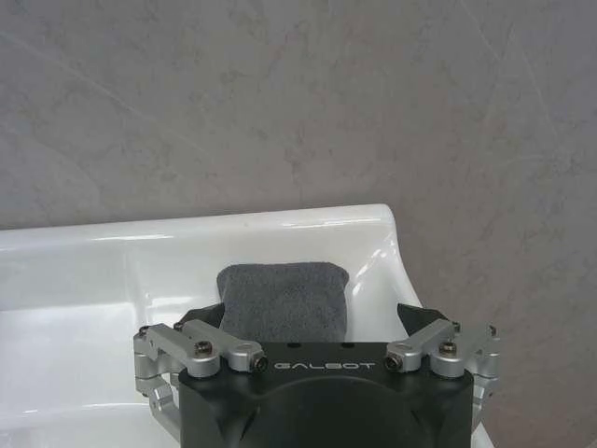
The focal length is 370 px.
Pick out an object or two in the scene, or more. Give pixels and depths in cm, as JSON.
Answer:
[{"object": "towel", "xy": [283, 301], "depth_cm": 26.6}]

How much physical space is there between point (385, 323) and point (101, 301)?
0.244 meters

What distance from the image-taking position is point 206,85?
259mm

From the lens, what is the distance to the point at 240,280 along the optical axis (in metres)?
0.283

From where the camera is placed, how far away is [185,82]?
0.256 m

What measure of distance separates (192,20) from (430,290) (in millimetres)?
363

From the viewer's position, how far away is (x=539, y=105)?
0.306 meters

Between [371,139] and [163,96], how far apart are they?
16.5 centimetres

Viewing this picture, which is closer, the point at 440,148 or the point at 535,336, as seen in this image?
the point at 440,148

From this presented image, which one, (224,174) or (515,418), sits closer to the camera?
(224,174)

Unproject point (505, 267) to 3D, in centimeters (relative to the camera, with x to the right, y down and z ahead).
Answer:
(24.6, 4.7, 42.2)

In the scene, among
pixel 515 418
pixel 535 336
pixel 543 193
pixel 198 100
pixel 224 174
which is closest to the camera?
pixel 198 100

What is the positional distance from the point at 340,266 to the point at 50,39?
0.257 m

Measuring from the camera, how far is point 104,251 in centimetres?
30.0

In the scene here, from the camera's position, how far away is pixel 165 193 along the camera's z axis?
30.6 centimetres

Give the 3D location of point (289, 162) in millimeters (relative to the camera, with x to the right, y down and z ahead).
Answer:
(-3, -53, 305)

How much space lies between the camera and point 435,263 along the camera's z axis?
40.1 cm

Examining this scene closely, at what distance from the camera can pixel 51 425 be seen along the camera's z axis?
255 mm
